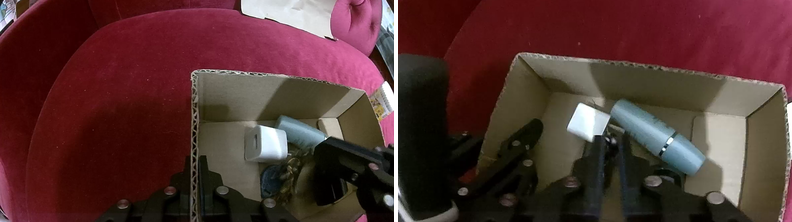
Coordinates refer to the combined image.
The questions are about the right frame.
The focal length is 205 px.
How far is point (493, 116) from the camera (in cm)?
13.6
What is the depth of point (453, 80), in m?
0.262
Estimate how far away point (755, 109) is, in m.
0.140
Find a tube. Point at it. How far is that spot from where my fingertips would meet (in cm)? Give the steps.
Where the fingertips would meet: pixel (612, 145), depth ≈ 12.9 cm
Tube: pixel (656, 137), depth ≈ 14.9 cm
Ahead = object depth − fingertip depth = 14.9 − 12.9 = 2.0 cm
Right of the fingertips ≈ 3.4 cm
Down from the fingertips ≈ 0.0 cm
Total distance = √(ahead² + right² + down²) = √(2.0² + 3.4² + 0.0²) = 3.9 cm
